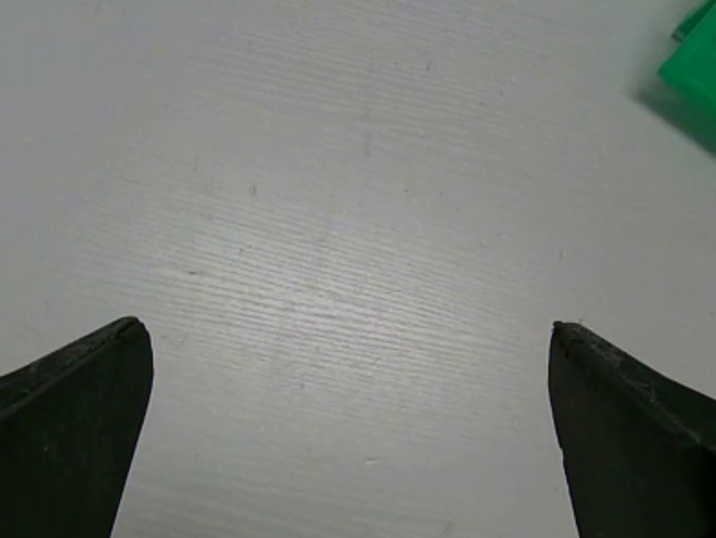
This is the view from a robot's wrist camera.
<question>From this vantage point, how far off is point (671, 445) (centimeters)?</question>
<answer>Roughly 8.5 cm.</answer>
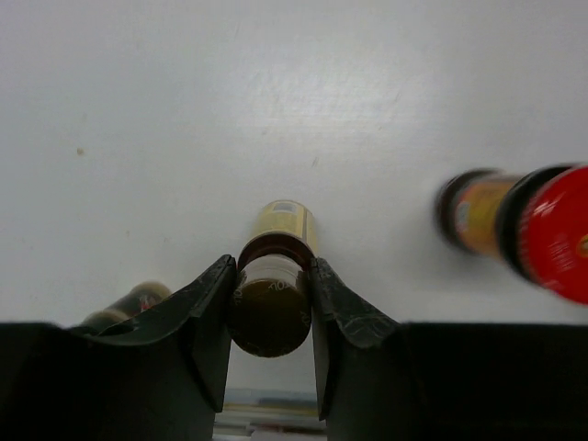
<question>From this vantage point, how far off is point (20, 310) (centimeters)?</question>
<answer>Roughly 32.7 cm.</answer>
